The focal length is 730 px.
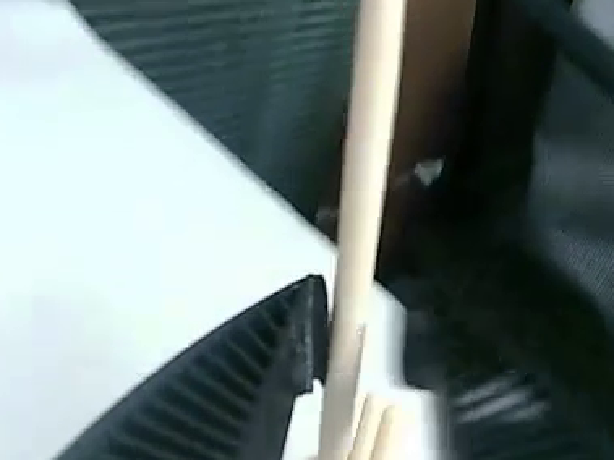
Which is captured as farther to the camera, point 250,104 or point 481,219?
point 250,104

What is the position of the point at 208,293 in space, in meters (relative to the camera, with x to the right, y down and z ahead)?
(-0.058, 0.038, 0.444)

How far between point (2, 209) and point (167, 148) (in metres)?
0.126

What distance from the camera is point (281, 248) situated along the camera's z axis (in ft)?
1.618

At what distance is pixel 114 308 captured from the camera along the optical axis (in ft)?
1.363

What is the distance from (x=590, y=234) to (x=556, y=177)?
0.197 ft

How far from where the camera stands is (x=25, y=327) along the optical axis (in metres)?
0.391

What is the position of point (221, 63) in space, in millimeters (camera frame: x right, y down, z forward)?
(-103, -200, 884)

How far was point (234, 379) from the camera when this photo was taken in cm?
10.6

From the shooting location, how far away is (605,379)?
2.203 ft

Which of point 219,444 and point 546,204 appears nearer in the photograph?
point 219,444

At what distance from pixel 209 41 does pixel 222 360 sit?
78.4cm

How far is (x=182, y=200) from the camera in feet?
1.639

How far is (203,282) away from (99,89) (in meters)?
0.200

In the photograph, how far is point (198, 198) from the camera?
0.506 metres

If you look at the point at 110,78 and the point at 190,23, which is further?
the point at 190,23

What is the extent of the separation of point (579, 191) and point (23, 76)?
18.16 inches

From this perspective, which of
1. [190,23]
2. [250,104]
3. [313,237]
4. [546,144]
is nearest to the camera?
[313,237]

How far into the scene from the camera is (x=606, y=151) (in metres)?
0.604

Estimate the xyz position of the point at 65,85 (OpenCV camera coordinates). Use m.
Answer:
(-0.176, -0.107, 0.553)

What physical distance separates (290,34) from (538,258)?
1.470ft

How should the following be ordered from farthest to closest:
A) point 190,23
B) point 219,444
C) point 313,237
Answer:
point 190,23 > point 313,237 > point 219,444

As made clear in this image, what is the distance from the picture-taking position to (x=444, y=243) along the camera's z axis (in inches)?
30.60
